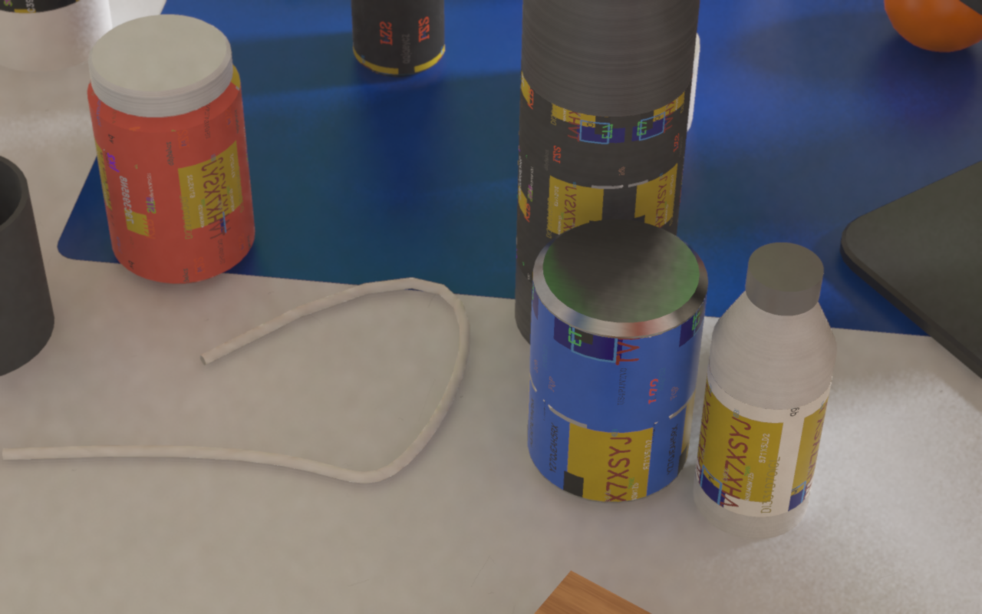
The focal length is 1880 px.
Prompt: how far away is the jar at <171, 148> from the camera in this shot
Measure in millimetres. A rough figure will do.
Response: It's about 879mm away.

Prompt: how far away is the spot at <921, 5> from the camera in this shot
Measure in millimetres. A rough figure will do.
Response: It's about 1062mm away.

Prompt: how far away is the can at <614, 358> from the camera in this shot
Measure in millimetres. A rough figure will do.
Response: It's about 774mm away.

